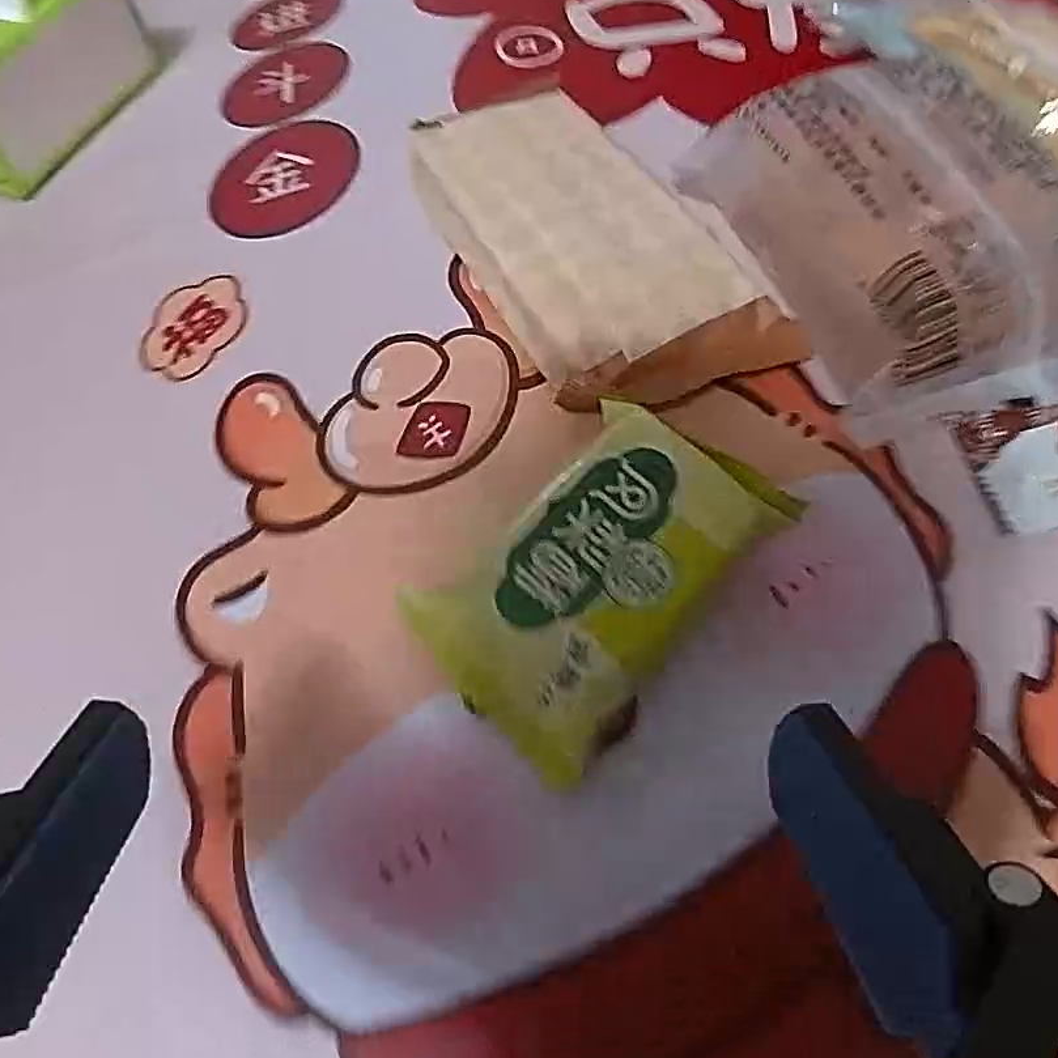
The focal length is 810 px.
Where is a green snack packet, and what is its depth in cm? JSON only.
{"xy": [553, 634], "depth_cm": 14.5}
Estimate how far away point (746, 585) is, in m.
0.158
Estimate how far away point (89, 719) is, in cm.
10.2
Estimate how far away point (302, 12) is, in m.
0.325
